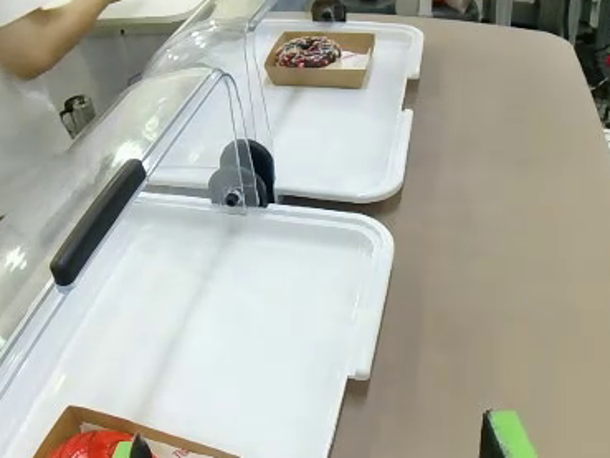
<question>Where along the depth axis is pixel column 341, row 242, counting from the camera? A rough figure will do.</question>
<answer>Close to 56 centimetres.</answer>
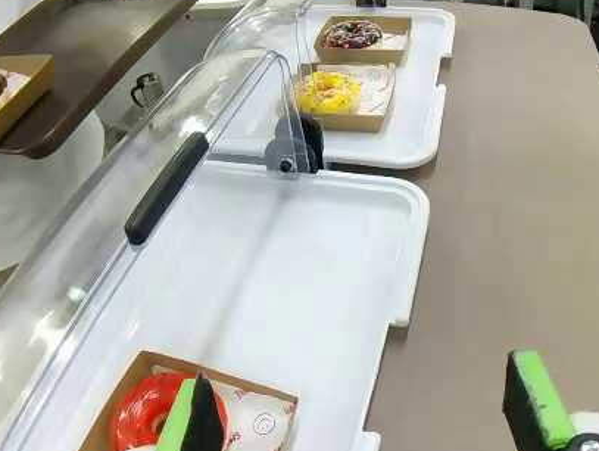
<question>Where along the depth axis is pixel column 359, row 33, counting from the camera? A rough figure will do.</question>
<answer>Close to 79 centimetres.</answer>
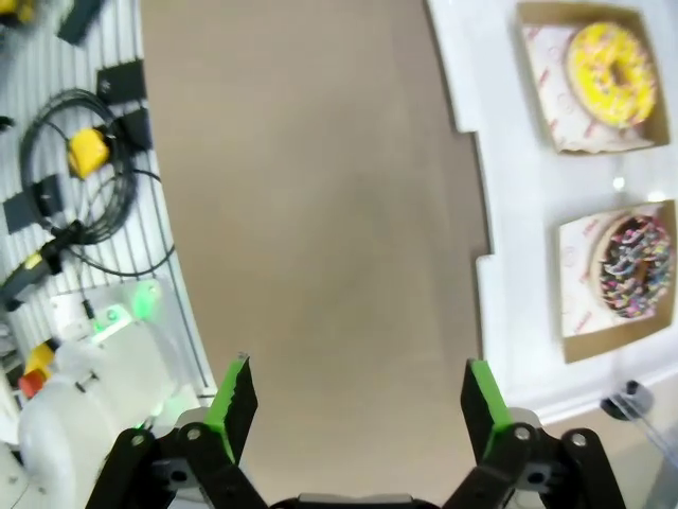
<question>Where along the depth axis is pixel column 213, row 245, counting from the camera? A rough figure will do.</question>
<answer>Close to 32 centimetres.</answer>
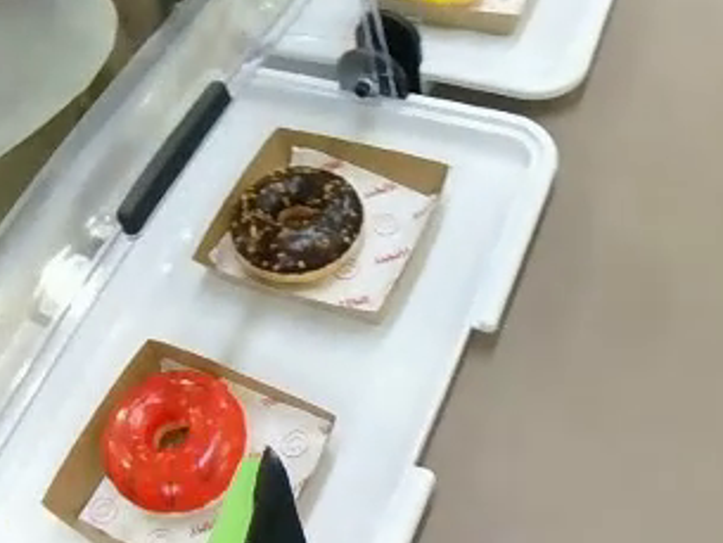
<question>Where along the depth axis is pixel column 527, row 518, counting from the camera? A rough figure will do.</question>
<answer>Close to 48 centimetres.</answer>
